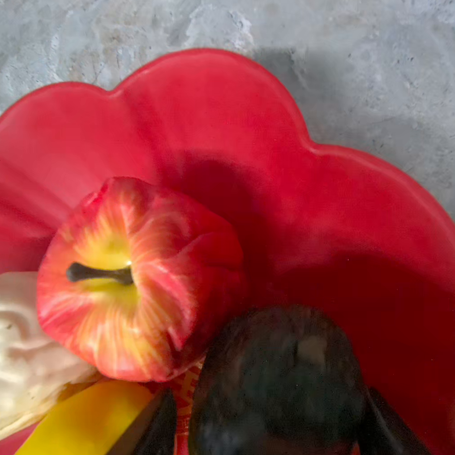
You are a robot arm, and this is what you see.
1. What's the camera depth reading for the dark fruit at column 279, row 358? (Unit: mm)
Roughly 78 millimetres.
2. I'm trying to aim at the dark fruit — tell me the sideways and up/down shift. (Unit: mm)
5 millimetres to the right and 25 millimetres up to line up with the dark fruit.
